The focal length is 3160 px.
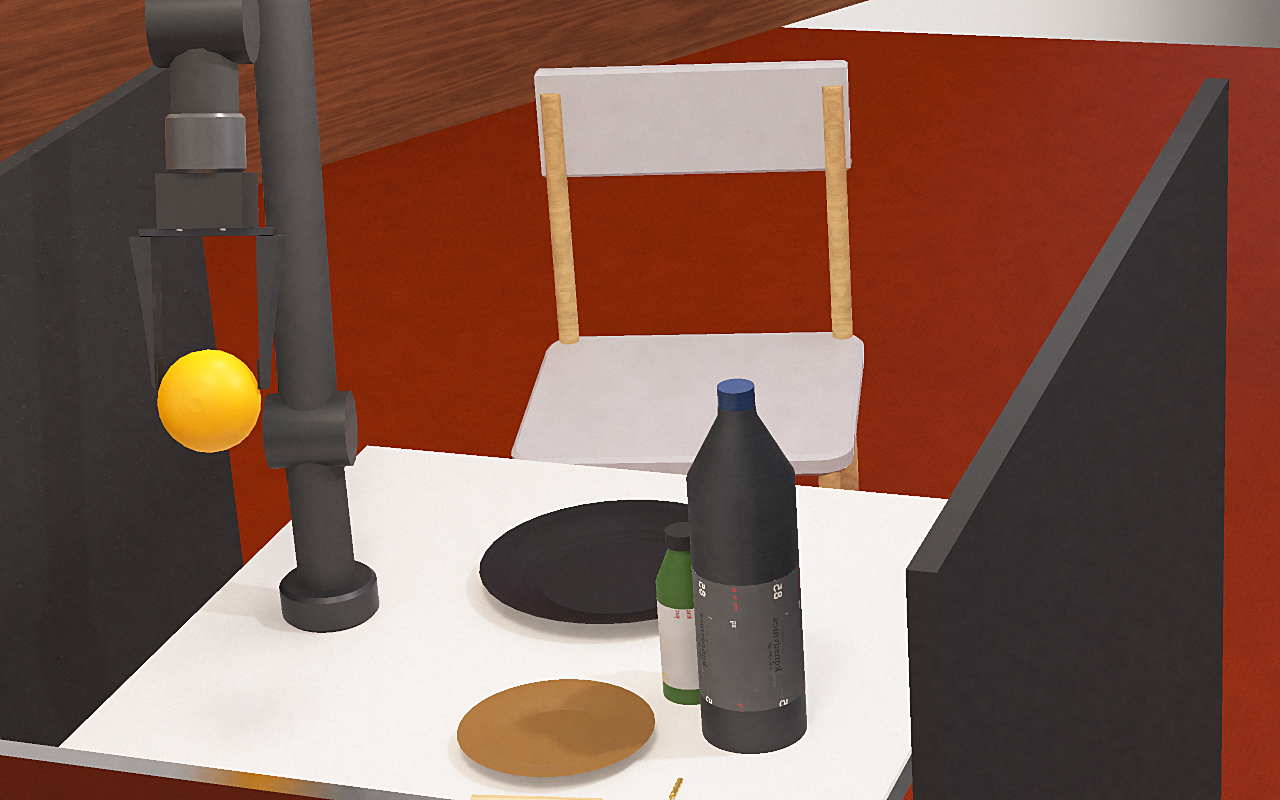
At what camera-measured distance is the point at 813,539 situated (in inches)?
116.81

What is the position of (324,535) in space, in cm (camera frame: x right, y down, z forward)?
(-28.2, 12.1, 283.3)

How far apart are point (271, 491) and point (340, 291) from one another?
2.904 feet

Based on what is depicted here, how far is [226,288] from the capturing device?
5.98 meters

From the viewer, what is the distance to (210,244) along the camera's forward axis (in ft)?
20.37

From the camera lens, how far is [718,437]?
8.277ft

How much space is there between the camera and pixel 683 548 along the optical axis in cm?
264.0

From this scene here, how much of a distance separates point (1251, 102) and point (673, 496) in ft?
12.50

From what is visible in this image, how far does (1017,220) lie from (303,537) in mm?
3399

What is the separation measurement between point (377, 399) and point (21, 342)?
2.54 m

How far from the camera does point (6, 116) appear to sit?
20.041ft

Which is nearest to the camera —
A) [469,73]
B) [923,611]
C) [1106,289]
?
[923,611]

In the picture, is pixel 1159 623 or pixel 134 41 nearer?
pixel 1159 623

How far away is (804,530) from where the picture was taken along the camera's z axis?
298.6cm

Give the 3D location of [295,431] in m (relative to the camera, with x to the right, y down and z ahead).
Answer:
(-0.303, 0.028, 2.786)

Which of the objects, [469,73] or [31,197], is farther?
[469,73]

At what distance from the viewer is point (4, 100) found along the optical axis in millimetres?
6096
